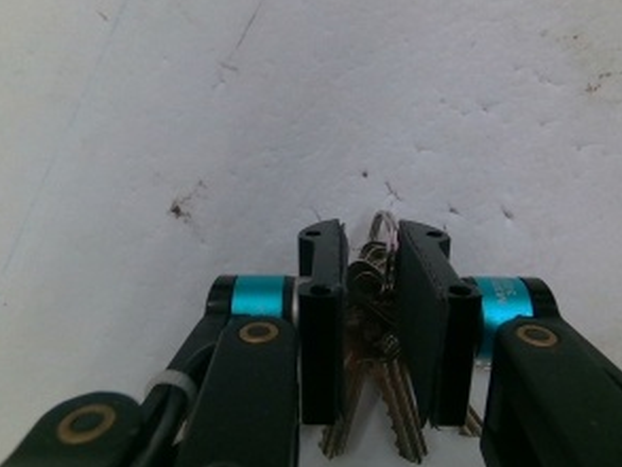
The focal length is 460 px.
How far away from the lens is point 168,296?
5.26 inches

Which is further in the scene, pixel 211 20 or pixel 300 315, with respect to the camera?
pixel 211 20

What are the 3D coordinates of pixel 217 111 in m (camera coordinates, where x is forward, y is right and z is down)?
(0.131, -0.026, -0.034)

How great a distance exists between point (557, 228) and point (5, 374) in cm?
16.5

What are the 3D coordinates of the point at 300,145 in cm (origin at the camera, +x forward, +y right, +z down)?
(12.9, -0.3, -2.4)

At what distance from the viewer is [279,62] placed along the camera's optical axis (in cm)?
12.9

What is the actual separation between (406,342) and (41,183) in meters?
0.11

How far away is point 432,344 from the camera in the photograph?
3.01 inches

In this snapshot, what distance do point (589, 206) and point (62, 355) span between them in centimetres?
15.5

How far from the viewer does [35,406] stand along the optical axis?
0.14m

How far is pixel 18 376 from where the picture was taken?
13.9cm

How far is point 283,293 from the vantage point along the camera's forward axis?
0.252 feet

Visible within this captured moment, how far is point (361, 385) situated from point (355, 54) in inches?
3.57

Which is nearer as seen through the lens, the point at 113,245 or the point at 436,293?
the point at 436,293

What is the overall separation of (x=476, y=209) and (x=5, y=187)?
0.14m

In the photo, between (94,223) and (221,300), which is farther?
(94,223)

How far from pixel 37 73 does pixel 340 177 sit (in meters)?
0.09

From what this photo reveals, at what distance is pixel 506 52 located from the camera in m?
0.12

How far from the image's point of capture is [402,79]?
0.12m

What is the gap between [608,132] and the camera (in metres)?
0.12

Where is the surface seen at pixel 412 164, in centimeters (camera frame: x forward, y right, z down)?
(12.5, 2.8, -1.9)
